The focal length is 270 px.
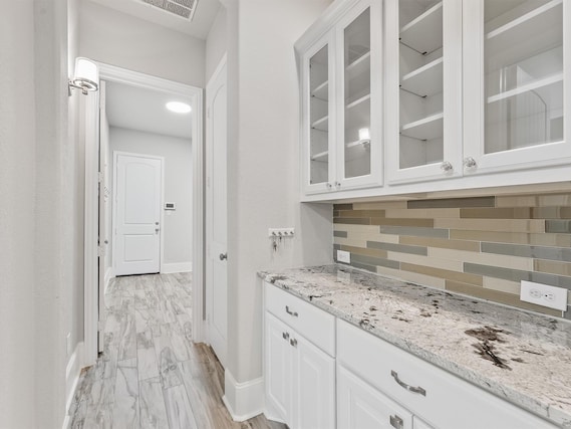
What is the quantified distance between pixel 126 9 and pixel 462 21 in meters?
2.53

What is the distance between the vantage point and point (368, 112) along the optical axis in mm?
1395

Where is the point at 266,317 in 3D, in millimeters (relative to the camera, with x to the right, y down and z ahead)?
(-117, 615, 1620)

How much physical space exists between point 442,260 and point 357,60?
43.6 inches

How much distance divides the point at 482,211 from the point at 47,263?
1870mm

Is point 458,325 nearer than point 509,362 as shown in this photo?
No

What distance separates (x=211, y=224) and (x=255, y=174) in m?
0.98

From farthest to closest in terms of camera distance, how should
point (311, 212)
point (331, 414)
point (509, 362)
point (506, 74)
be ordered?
point (311, 212) → point (331, 414) → point (506, 74) → point (509, 362)

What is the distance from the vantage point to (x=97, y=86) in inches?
78.4

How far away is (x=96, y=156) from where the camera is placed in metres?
2.20

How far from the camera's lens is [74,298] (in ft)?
6.59

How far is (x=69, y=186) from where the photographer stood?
1.65m

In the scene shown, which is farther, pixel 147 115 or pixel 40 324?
pixel 147 115

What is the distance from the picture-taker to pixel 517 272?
1122 millimetres

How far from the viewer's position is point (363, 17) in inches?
55.4

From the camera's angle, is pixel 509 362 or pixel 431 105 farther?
pixel 431 105

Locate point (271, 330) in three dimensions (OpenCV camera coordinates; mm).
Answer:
(-85, 663, 1568)

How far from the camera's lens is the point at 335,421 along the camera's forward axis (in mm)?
1113

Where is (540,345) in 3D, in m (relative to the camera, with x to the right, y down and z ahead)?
(0.73, 0.37, 0.82)

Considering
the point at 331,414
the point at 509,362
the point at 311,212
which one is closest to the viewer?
the point at 509,362

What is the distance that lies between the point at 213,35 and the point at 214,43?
0.09 m

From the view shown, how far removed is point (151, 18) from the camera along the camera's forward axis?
2.34 metres

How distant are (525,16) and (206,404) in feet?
7.83
